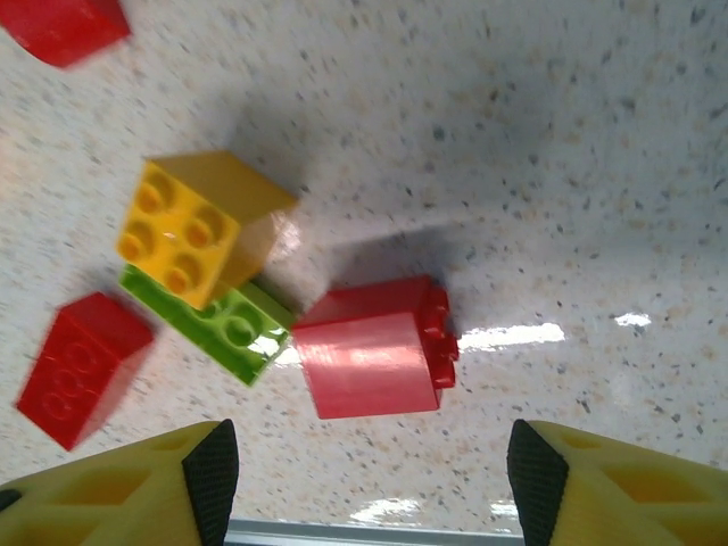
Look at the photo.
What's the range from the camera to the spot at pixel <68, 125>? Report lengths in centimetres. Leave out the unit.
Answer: 16.4
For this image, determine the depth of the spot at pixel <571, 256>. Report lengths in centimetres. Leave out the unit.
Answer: 13.3
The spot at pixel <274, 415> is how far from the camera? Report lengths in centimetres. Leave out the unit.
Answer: 18.3
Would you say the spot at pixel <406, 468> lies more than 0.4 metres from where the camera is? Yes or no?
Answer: no
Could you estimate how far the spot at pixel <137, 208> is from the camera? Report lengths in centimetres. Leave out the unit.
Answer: 12.0
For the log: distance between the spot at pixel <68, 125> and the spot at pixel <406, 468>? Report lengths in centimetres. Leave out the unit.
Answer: 18.3
